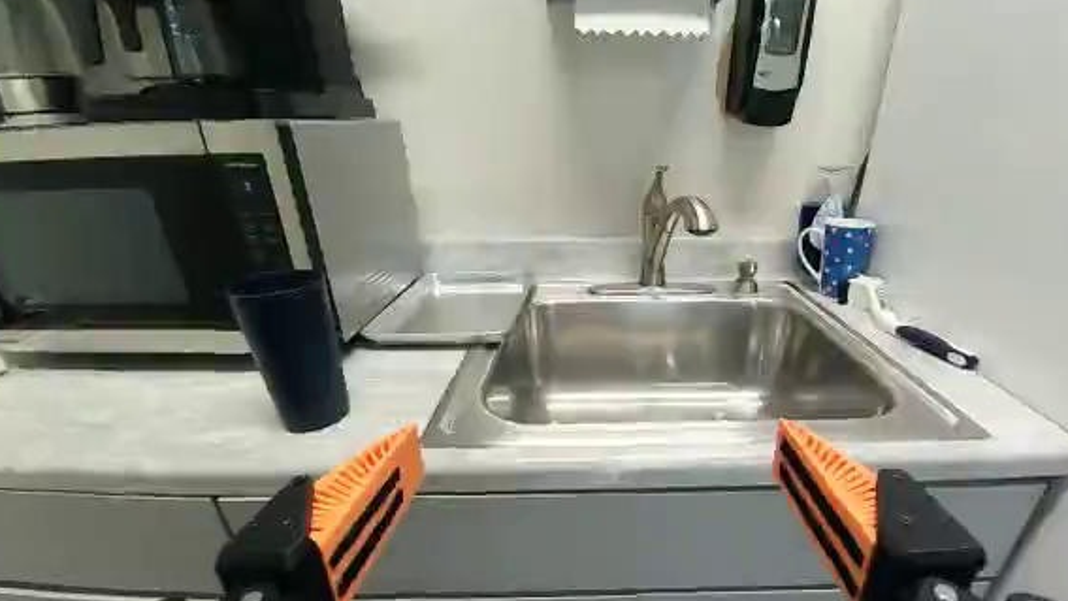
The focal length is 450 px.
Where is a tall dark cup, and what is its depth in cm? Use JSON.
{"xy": [291, 349], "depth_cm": 47.4}
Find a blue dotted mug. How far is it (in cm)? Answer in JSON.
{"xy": [841, 257], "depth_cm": 84.5}
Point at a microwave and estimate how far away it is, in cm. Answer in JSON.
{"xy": [134, 236], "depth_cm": 55.2}
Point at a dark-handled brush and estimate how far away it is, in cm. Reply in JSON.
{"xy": [935, 345], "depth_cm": 65.9}
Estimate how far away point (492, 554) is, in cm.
50.6
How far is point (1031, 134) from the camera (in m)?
0.537
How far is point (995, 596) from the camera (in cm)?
57.3
